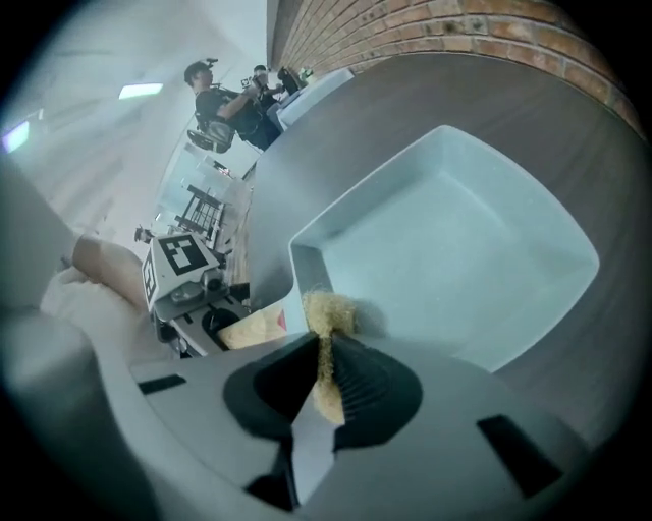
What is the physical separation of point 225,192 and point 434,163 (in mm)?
4928

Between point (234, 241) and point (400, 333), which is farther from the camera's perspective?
point (234, 241)

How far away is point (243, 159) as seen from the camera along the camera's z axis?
3.405 meters

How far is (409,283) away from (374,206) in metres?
0.084

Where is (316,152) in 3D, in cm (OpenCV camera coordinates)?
(-1.6, -21.9, 28.7)

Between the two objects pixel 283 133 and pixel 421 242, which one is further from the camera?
pixel 283 133

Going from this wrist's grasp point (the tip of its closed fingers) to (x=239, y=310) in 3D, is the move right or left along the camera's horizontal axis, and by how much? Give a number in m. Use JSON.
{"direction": "left", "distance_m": 0.103}

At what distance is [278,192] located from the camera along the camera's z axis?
0.319 m

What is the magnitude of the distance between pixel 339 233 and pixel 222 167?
5.052m

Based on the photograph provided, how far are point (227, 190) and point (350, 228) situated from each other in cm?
488.9

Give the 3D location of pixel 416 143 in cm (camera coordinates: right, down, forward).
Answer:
(8.2, -10.0, 10.7)

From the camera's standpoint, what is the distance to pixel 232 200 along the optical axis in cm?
377.6

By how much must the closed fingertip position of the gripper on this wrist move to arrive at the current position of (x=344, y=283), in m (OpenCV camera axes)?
(0.027, -0.026, 0.044)

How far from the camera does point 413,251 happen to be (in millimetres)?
120

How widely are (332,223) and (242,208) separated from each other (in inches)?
134.78

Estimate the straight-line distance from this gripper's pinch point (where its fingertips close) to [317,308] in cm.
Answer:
1.5

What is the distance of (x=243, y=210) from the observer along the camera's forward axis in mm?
2836

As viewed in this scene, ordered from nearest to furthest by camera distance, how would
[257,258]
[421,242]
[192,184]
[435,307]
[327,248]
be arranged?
[435,307] → [421,242] → [327,248] → [257,258] → [192,184]

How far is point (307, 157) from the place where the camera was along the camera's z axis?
0.990ft

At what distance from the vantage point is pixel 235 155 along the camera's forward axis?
10.695 feet

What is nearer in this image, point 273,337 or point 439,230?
point 439,230

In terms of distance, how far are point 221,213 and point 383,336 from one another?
4.667 m

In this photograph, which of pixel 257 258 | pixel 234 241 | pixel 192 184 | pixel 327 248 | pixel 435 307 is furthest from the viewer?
pixel 192 184

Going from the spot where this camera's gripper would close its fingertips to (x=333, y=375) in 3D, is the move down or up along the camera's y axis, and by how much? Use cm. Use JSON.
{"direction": "down", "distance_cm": 4.0}

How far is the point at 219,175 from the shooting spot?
3574 millimetres

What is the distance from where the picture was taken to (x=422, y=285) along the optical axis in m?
0.108

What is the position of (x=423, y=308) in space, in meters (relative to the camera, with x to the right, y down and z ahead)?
(0.075, 0.040, 0.102)
